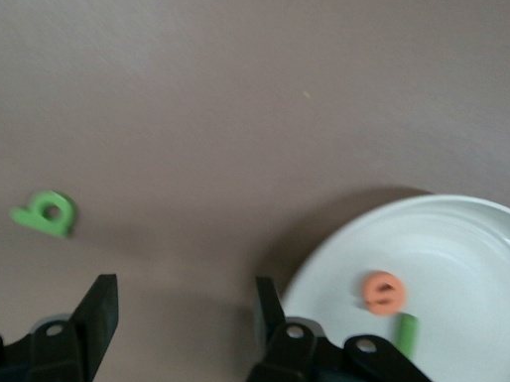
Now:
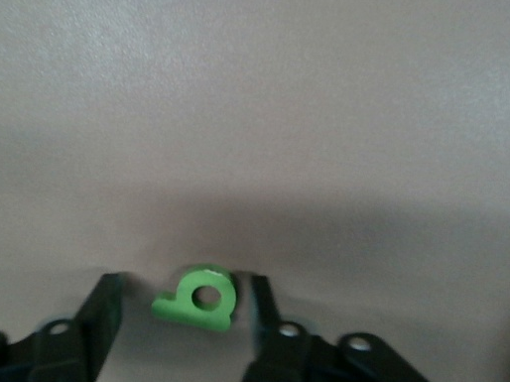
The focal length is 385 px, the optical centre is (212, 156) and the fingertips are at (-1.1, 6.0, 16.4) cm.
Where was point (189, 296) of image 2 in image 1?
[38, 209]
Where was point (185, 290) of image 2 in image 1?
[36, 204]
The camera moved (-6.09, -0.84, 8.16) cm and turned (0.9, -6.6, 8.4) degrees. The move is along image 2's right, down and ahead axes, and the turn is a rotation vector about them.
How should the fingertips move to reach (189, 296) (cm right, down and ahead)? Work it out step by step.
Match in image 1: (38, 209)
Lens distortion: small
With the camera's turn undone = (38, 209) rotated by (-0.9, 6.6, -8.4) degrees = (98, 234)
Shift in x = 98 − 189 = -91 px
Pixels from centre = 98 − 212 = -114 px
Depth = (focal length × move right − pixels from centre × move ahead) / shift = (385 × (-6.09) − (-114) × 8.16) / (-91) = (-2344.65 − (-930.24)) / (-91) = -1414.41 / (-91) = 15.5 cm
Right of the camera = (x − centre x) × depth / focal length = (189 − 212) × 15.5 / 385 = -0.9 cm
Down from the camera = (y − centre y) × depth / focal length = (296 − 156) × 15.5 / 385 = 5.6 cm
Offset = (right, down, depth) − fingertips = (-0.9, 5.6, 15.5) − (-1.1, 6.0, 16.4) = (0.2, -0.4, -0.9) cm
Between the fingers? yes
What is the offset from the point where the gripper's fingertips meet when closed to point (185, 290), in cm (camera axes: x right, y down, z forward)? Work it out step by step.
Match in image 1: (36, 204)
Lens distortion: small
With the camera's turn undone = (36, 204) rotated by (-0.9, 6.6, -8.4) degrees = (95, 229)
Shift in x = 95 − 185 = -90 px
Pixels from centre = 95 − 212 = -117 px
Depth = (focal length × move right − pixels from centre × move ahead) / shift = (385 × (-6.09) − (-117) × 8.16) / (-90) = (-2344.65 − (-954.72)) / (-90) = -1389.93 / (-90) = 15.4 cm
Right of the camera = (x − centre x) × depth / focal length = (185 − 212) × 15.4 / 385 = -1.1 cm
Down from the camera = (y − centre y) × depth / focal length = (290 − 156) × 15.4 / 385 = 5.4 cm
Offset = (right, down, depth) − fingertips = (-1.1, 5.4, 15.4) − (-1.1, 6.0, 16.4) = (0.0, -0.6, -1.0) cm
Between the fingers? yes
